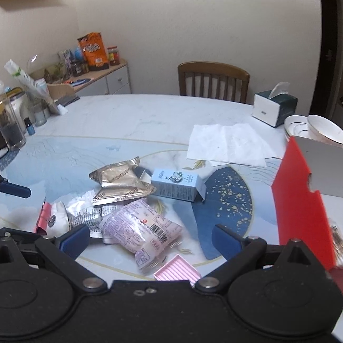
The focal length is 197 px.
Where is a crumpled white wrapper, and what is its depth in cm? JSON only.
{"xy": [87, 214], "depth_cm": 27.8}
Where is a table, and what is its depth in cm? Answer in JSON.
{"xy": [129, 118], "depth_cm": 54.4}
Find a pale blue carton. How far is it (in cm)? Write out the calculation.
Pixel: (177, 184)
Endpoints: (151, 180), (206, 189)
Apparent size = sqrt((206 - 151)**2 + (189 - 180)**2) = 56 px
True size ~ 8.8 cm
Depth = focal length * true size / apparent size = 197 * 8.8 / 56 = 31.0 cm
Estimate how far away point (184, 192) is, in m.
0.30
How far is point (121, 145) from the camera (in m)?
0.44
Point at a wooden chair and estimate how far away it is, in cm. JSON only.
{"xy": [213, 78], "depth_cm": 109.4}
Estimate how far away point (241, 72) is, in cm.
92.0
